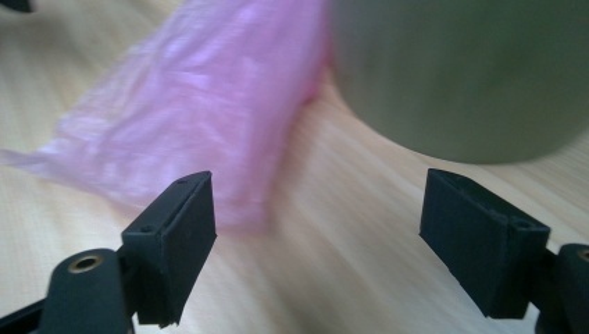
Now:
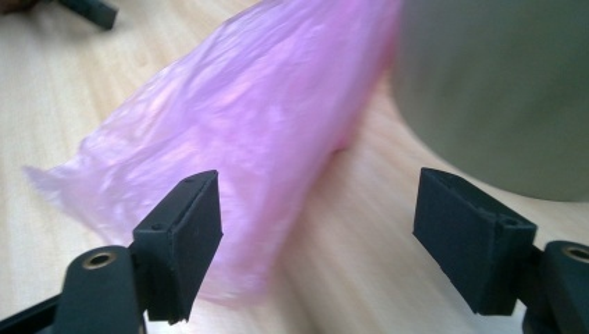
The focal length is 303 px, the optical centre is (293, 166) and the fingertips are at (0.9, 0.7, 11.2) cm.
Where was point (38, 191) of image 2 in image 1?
[15, 168]
